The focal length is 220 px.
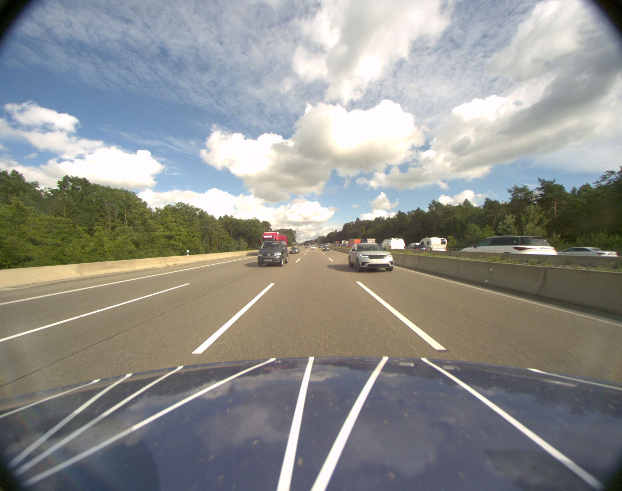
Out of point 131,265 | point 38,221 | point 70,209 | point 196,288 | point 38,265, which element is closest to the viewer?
point 196,288

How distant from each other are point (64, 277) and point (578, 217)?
249ft

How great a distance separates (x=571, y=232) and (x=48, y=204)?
10753 centimetres

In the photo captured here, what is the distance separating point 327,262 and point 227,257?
1815 centimetres

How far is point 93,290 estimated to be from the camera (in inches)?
365

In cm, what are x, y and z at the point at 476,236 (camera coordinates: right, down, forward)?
(3561, -248, 4730)

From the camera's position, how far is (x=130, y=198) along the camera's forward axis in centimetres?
6739

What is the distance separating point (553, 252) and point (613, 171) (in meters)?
53.2

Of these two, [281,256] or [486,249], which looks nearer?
[486,249]

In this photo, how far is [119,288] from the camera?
9.57m

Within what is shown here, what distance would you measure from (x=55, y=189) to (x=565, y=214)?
123m

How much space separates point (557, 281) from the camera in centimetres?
560

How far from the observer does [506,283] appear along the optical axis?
704 centimetres

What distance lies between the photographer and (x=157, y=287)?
9616mm

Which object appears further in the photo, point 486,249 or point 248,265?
point 248,265

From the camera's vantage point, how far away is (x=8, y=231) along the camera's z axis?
27.2 m

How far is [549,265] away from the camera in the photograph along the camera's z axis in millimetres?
6916

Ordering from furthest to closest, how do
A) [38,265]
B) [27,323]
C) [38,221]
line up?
1. [38,221]
2. [38,265]
3. [27,323]

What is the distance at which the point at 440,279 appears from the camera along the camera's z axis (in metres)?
9.76

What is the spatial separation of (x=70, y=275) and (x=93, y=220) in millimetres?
57792

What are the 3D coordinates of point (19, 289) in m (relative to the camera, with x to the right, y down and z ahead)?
(-12.62, 1.80, 9.42)

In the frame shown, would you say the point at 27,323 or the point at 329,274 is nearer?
the point at 27,323

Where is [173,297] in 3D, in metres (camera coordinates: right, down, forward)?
(-4.78, 1.71, 7.53)
